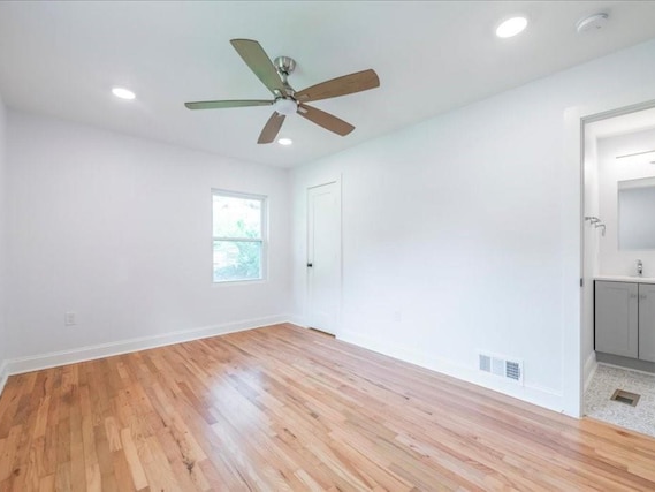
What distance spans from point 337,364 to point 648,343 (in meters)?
2.94

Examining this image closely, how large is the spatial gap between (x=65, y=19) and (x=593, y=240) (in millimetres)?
4784

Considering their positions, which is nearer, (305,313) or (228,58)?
(228,58)

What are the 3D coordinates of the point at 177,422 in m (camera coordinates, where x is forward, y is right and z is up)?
(1.99, -1.02, -1.20)

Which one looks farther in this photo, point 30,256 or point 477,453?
point 30,256

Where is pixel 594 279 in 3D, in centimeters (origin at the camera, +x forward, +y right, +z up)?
(318, 281, -35)

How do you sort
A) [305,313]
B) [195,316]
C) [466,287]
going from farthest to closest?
[305,313]
[195,316]
[466,287]

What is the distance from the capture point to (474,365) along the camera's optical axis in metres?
2.64

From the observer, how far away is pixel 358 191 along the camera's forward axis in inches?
147

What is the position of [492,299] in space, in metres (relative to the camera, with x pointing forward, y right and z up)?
(2.56, 1.40, -0.45)

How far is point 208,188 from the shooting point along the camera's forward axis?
405 centimetres

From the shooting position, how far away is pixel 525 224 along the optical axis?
2384 mm

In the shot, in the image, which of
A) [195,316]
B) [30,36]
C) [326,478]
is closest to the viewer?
[326,478]

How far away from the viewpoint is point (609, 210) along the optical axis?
3440 mm

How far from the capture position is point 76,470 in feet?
5.07

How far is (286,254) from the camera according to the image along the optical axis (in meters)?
4.91

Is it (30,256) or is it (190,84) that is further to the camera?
(30,256)

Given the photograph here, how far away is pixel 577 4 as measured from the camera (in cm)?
162

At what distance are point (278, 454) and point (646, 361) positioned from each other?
3516 mm

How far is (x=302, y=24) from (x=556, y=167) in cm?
204

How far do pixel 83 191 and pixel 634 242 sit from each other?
600cm

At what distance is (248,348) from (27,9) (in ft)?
10.7

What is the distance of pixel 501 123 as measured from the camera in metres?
2.51
